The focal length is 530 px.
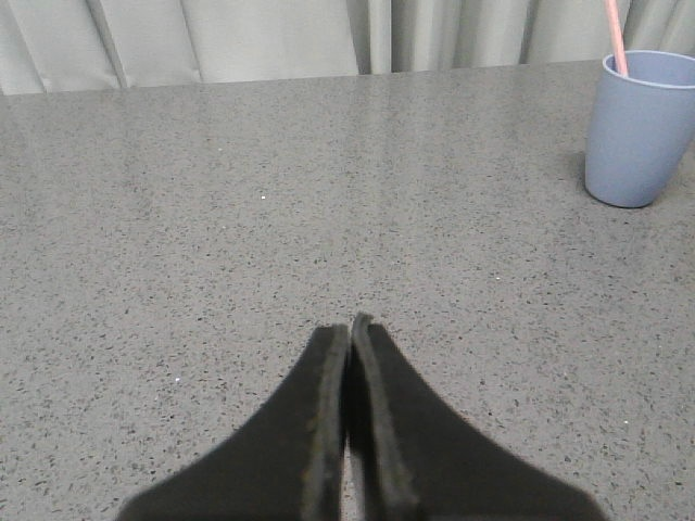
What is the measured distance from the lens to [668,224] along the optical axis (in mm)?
411

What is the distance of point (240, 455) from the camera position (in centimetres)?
6.8

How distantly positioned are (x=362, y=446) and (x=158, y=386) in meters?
0.237

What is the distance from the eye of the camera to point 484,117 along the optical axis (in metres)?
0.575

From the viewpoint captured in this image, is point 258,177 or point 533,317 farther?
point 258,177

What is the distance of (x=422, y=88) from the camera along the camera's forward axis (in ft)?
2.108

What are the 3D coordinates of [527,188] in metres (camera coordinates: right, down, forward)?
(0.153, -0.041, 0.456)

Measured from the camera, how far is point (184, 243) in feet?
1.318

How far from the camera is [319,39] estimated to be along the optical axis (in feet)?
2.134

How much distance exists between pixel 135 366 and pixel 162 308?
0.047 meters

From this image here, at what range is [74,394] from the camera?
29.3 centimetres

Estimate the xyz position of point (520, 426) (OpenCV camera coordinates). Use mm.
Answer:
(88, 97, 273)

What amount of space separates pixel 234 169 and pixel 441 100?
0.866ft

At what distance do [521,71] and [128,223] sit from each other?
1.688ft

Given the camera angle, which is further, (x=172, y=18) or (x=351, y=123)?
(x=172, y=18)

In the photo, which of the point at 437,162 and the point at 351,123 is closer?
the point at 437,162

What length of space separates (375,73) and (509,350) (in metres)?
0.476

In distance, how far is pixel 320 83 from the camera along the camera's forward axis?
66.2cm

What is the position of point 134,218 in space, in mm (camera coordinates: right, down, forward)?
(-172, -14, 429)

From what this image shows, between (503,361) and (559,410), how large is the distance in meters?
0.039

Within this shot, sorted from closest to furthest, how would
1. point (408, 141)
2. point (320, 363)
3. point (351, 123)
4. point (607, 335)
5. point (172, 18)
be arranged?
point (320, 363) → point (607, 335) → point (408, 141) → point (351, 123) → point (172, 18)

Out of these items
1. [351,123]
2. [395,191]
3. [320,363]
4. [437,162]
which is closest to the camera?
[320,363]

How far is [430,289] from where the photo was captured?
35.7 centimetres
